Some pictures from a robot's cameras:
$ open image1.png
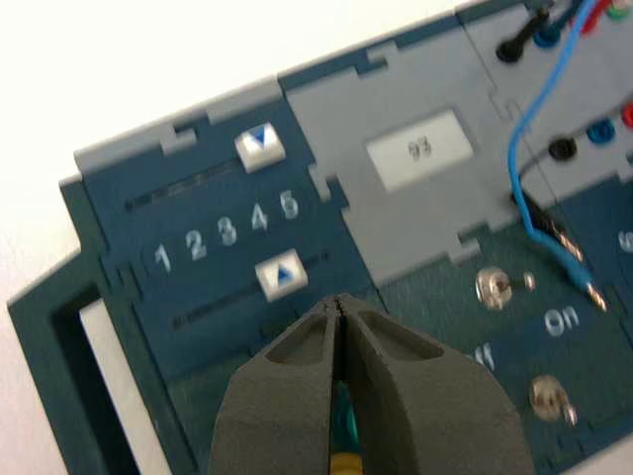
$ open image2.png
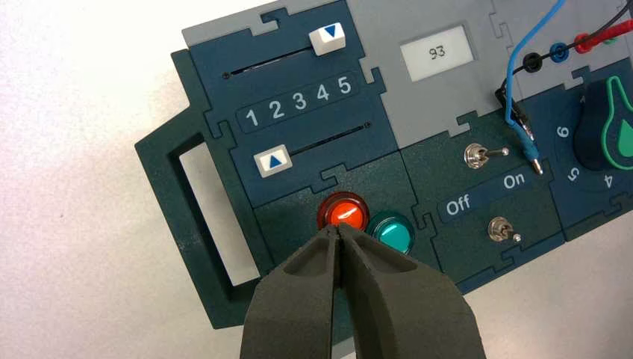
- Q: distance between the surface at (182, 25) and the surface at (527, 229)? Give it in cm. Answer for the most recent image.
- Around 30.5 centimetres, point to point.
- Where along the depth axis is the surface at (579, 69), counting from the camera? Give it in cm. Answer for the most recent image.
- Close to 23.3 centimetres.
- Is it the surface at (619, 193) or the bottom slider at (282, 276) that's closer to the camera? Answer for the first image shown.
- It looks like the bottom slider at (282, 276) is nearer.
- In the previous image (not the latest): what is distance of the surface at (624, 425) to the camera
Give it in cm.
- The surface at (624, 425) sits about 19.3 centimetres away.
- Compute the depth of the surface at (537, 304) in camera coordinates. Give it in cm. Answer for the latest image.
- Somewhere near 33.1 centimetres.
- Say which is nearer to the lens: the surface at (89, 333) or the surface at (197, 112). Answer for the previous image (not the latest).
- The surface at (197, 112), it seems.
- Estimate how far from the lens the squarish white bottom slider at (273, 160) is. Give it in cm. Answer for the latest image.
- About 18.7 centimetres.
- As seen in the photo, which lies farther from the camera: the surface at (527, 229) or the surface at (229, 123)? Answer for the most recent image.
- The farther one is the surface at (527, 229).
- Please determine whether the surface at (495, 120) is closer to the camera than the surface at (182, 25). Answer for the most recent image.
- Yes.
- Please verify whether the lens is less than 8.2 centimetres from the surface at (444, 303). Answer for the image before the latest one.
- No.
